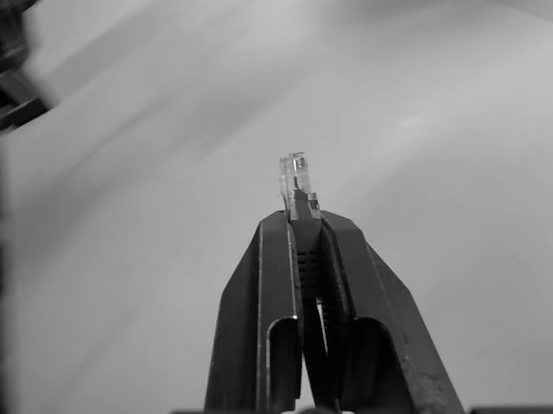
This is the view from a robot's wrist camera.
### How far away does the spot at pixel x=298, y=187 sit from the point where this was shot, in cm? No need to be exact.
9 cm

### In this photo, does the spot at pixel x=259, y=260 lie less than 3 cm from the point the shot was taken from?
nope

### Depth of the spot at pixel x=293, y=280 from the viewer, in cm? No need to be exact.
7 cm

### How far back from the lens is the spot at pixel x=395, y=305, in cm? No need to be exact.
6 cm

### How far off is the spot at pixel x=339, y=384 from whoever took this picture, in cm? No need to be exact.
7 cm

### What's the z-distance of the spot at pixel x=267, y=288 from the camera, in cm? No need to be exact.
6 cm

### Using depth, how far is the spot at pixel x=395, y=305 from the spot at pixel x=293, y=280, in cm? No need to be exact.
2 cm

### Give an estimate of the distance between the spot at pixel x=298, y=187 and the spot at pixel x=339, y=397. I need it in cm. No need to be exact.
5 cm

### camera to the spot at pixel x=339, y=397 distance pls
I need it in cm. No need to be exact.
7 cm

